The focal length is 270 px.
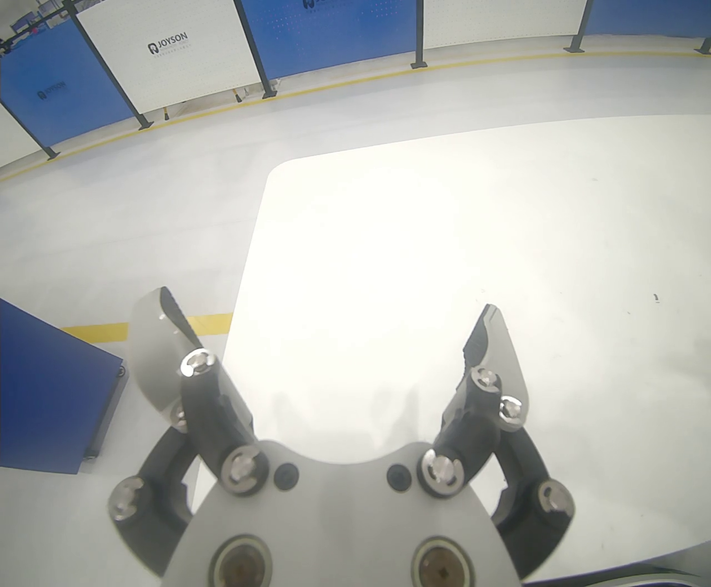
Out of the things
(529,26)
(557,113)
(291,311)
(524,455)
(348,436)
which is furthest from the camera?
(529,26)

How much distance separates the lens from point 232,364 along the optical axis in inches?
11.77

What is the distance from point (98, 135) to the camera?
3.173 meters

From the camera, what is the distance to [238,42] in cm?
243.2

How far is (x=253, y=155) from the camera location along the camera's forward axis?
6.880 ft

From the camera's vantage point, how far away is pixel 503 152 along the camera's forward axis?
44.0 cm

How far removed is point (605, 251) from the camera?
30.0cm

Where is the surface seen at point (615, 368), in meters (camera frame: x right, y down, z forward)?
(0.251, 0.070, 0.230)

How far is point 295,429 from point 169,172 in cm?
271.9

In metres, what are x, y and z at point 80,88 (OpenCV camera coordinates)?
(-3.000, -2.318, 2.673)

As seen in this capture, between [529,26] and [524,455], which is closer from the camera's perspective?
[524,455]

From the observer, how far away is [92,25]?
217.2 cm

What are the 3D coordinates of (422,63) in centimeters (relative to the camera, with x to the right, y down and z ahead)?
(75.7, -225.0, 250.1)

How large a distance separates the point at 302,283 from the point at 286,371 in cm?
11.5

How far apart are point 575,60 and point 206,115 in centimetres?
366.3

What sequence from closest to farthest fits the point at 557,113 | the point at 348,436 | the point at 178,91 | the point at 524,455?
the point at 524,455 → the point at 348,436 → the point at 557,113 → the point at 178,91

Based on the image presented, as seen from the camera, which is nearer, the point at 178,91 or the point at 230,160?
the point at 230,160

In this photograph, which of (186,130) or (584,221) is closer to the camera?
(584,221)

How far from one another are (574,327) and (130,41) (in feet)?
13.256

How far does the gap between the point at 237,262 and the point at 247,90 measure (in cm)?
264.0

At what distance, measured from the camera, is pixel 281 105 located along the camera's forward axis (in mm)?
2604

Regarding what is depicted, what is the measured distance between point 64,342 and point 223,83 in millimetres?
3134

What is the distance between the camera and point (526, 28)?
7.190ft
